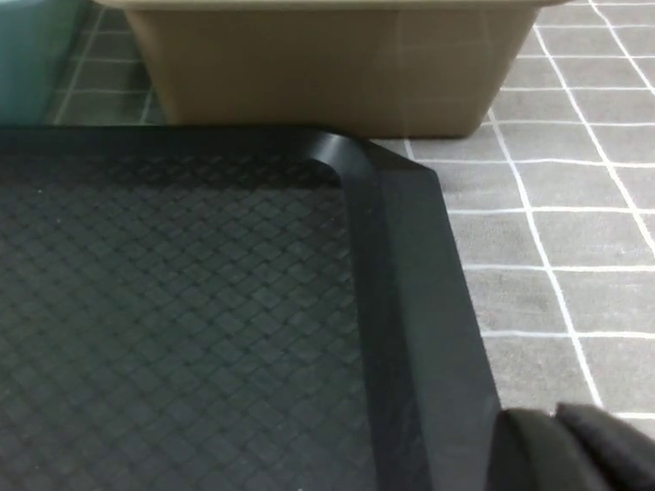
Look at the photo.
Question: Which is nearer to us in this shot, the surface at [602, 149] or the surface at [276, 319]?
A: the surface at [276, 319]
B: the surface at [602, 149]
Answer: A

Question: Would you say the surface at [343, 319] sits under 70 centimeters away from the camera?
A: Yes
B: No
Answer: A

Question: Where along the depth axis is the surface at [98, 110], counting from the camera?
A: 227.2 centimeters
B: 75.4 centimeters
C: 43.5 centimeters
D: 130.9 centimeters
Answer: C

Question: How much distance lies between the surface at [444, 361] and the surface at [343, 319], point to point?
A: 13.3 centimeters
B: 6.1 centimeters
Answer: B

